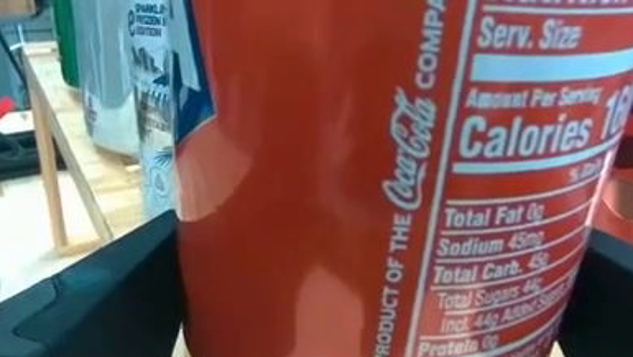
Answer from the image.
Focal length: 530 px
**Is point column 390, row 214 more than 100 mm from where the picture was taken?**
No.

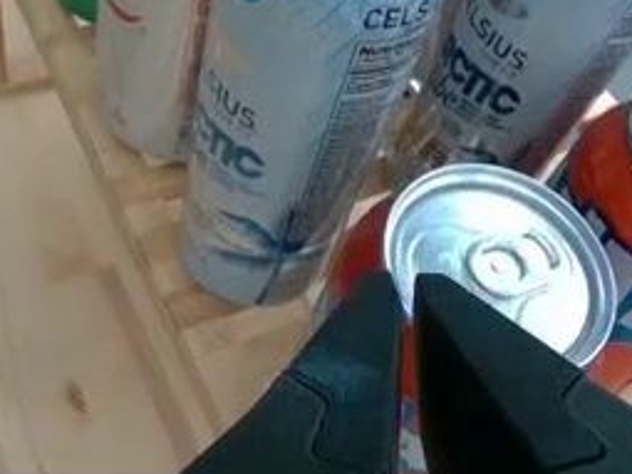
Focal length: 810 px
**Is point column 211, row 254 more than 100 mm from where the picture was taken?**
Yes.

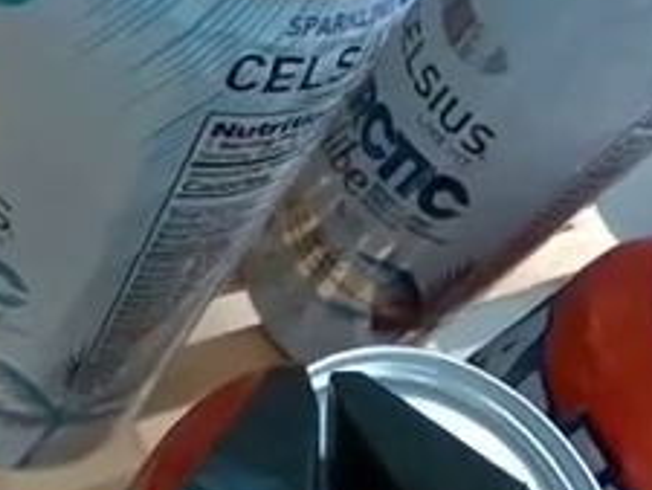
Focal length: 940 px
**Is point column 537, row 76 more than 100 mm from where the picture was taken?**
Yes.

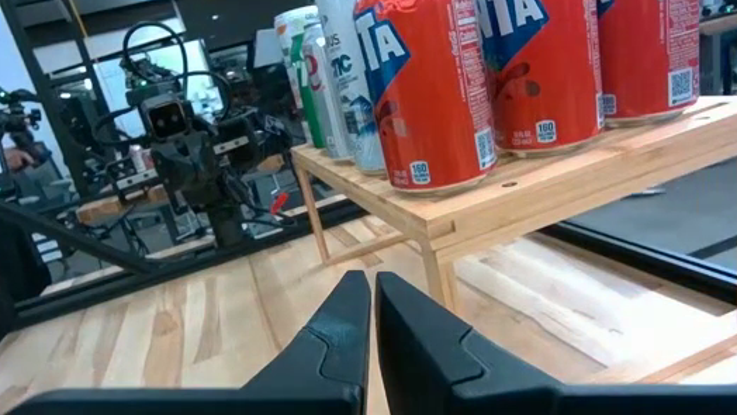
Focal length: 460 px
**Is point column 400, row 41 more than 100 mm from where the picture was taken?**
Yes.

